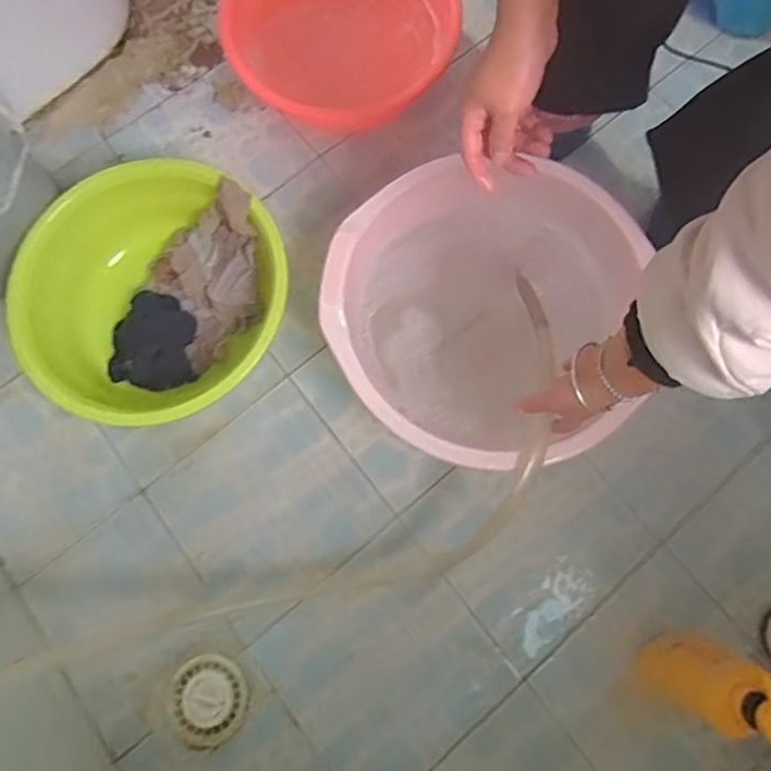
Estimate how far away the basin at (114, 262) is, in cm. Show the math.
Opposite edges: (5, 292), (288, 292)
Physical span ≈ 38.5 cm
Span in the image = 288 - 5 = 283 px
Focal length ≈ 640 px
Distance from the camera = focal length · physical span / span in the image = 640 · 38.5 / 283 = 87.1 cm
